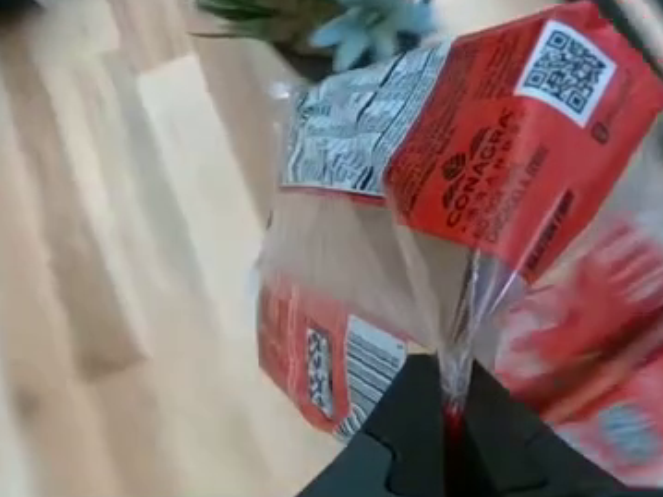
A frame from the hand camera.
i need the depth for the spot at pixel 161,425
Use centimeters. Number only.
32.7
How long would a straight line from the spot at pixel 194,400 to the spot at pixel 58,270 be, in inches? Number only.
5.0
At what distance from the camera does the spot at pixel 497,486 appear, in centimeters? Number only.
6.1
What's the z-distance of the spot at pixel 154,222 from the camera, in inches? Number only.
15.1
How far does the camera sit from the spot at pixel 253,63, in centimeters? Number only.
41.8
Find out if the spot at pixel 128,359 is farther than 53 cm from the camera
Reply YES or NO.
NO
